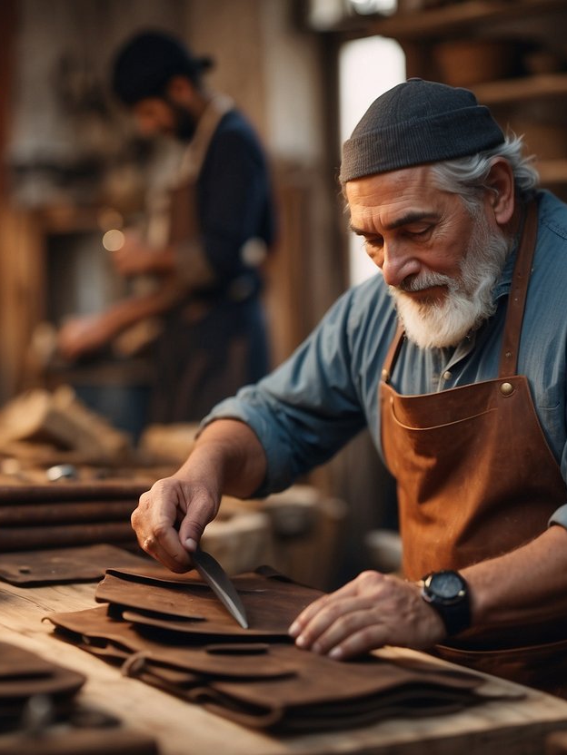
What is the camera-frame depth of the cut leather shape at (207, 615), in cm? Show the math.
Edges: (96, 587), (316, 599)
Physical span parallel to the image plane ≈ 38.3 cm
Apparent span = √((316 − 96)² + (599 − 587)²) = 220 px
Focal length ≈ 1180 px
Distance from the camera = focal length × physical span ÷ apparent span = 1180 × 38.3 ÷ 220 = 205.4 cm
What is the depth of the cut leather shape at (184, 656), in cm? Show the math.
Edges: (44, 618), (291, 675)
Physical span parallel to the image plane ≈ 38.9 cm
Apparent span = √((291 − 44)² + (675 − 618)²) = 253 px
Distance from the camera = focal length × physical span ÷ apparent span = 1180 × 38.9 ÷ 253 = 181.4 cm
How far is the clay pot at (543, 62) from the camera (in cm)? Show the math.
Edges: (523, 64), (562, 60)
Physical span parallel to the image plane ≈ 17.6 cm
Apparent span = √((562 − 523)² + (64 − 60)²) = 39 px
Distance from the camera = focal length × physical span ÷ apparent span = 1180 × 17.6 ÷ 39 = 532.5 cm
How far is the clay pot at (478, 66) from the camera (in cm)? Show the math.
Edges: (436, 64), (511, 62)
Physical span parallel to the image plane ≈ 35.0 cm
Apparent span = √((511 − 436)² + (64 − 62)²) = 75 px
Distance from the camera = focal length × physical span ÷ apparent span = 1180 × 35.0 ÷ 75 = 550.7 cm
